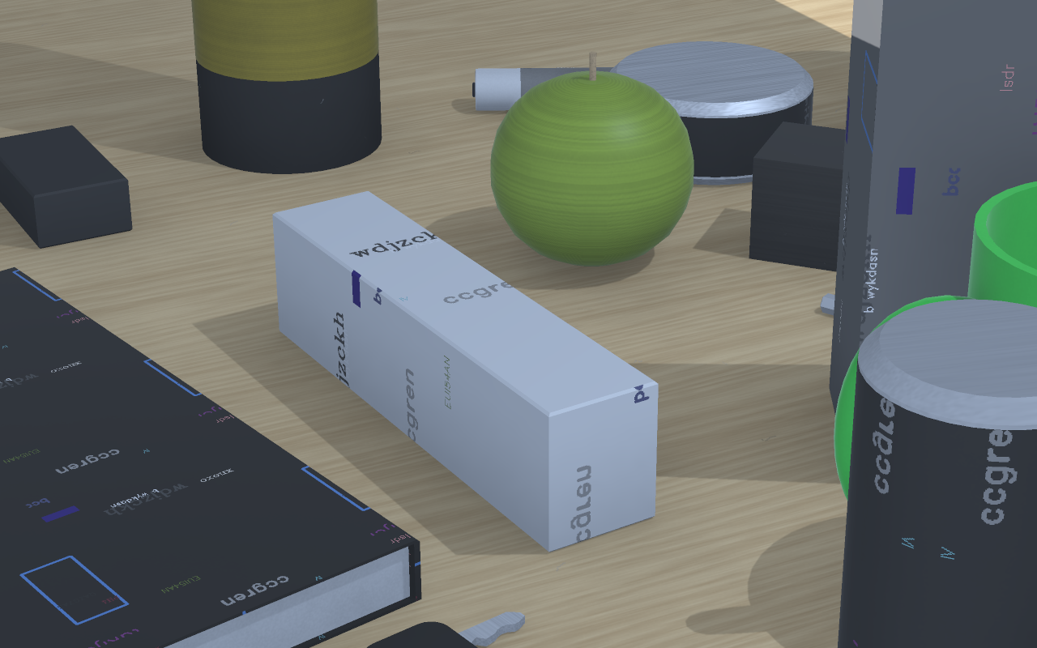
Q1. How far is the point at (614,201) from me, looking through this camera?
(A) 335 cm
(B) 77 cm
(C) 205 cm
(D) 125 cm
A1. (B)

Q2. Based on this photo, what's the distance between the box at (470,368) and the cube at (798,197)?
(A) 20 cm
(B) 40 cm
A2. (A)

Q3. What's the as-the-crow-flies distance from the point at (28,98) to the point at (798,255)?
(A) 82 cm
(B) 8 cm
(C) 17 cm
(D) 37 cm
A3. (D)

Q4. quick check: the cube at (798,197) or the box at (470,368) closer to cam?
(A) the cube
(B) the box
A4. (B)

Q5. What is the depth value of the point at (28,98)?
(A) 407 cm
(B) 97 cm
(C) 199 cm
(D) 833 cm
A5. (B)

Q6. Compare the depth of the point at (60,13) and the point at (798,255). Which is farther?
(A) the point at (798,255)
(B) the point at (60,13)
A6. (B)

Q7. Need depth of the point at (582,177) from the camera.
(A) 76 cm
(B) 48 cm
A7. (A)

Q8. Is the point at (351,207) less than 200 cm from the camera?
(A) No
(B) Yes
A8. (B)

